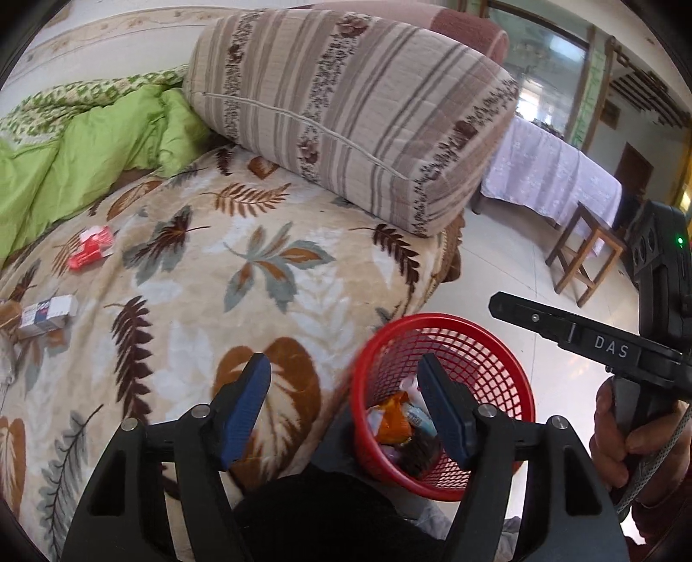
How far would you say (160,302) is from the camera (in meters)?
0.25

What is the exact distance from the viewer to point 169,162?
45.9 cm

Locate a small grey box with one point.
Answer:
(46, 318)

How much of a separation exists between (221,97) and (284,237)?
437mm

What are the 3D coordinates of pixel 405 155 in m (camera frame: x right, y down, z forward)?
(0.084, -0.182, 0.326)

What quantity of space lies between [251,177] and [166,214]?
0.682ft

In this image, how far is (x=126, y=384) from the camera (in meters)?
0.17

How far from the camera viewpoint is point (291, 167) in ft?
1.71

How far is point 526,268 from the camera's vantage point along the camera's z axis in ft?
4.16

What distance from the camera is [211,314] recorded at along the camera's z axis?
25.3cm

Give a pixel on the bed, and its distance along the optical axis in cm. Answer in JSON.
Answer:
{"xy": [195, 277], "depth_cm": 28.8}

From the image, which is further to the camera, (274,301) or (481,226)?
(481,226)

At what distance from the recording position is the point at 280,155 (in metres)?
0.51

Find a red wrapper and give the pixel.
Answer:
[91,247]

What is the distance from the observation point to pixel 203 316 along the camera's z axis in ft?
0.82

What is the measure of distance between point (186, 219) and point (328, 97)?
31.2 cm

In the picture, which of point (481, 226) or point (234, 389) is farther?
point (481, 226)

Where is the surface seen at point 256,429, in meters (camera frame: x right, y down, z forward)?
(-0.074, 0.119, 0.192)

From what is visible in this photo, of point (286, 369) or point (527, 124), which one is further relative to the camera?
point (527, 124)

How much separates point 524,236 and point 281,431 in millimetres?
1972
